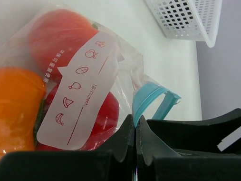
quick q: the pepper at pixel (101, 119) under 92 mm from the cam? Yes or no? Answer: no
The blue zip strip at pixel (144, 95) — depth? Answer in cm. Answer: approx. 13.4 cm
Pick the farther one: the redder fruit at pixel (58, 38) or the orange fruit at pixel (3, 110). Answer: the redder fruit
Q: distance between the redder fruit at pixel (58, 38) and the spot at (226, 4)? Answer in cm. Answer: approx. 59.5 cm
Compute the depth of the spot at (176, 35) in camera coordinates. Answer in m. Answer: approx. 0.417 m
